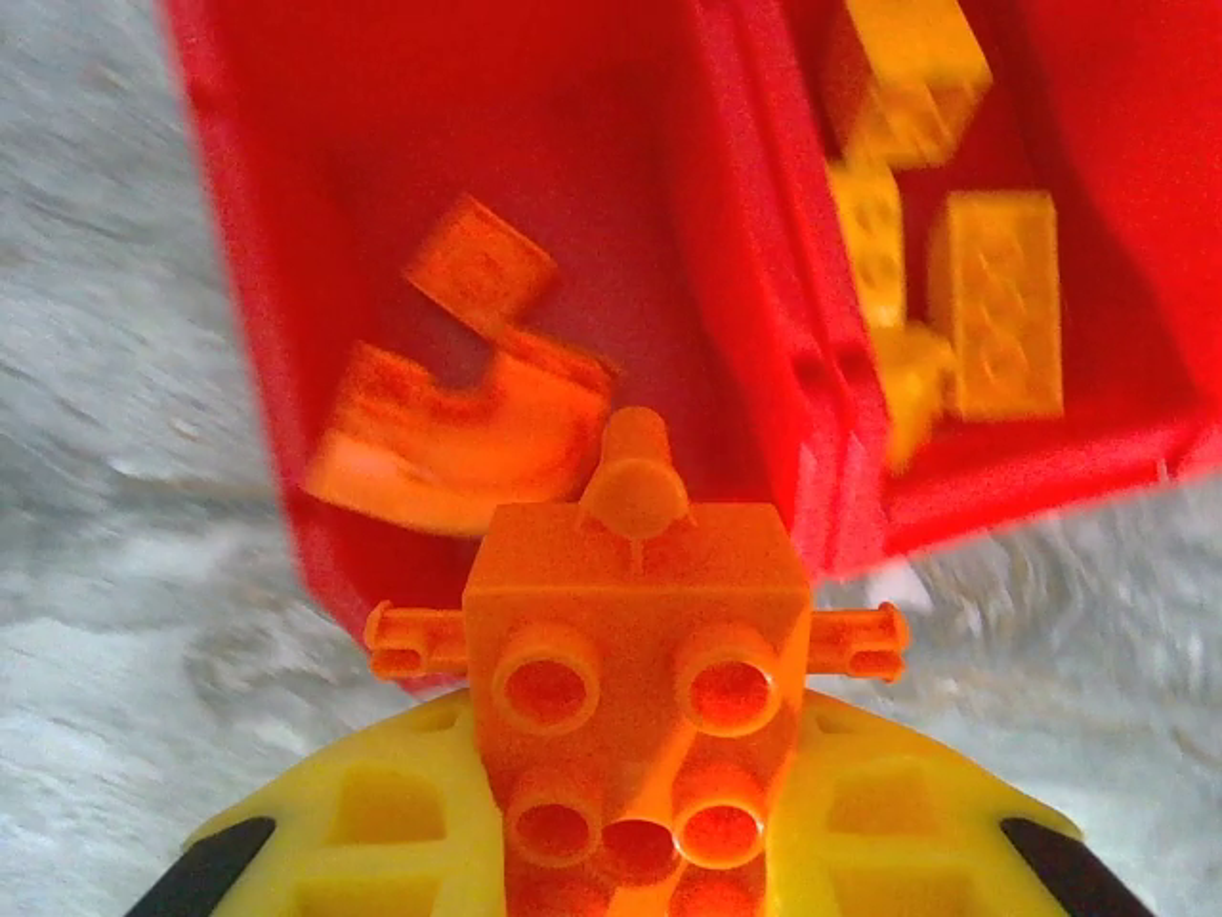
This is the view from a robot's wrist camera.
- the long orange lego @ (638, 639) z-depth: 7.0 centimetres.
- the yellow brick @ (995, 285) span: 6.8 centimetres.
- Distance (the yellow brick @ (995, 285), the long orange lego @ (638, 639)): 19.9 centimetres.
- gripper opening for the yellow brick @ (995, 285): 3.6 centimetres.
- camera depth of the yellow brick @ (995, 285): 22.1 centimetres.
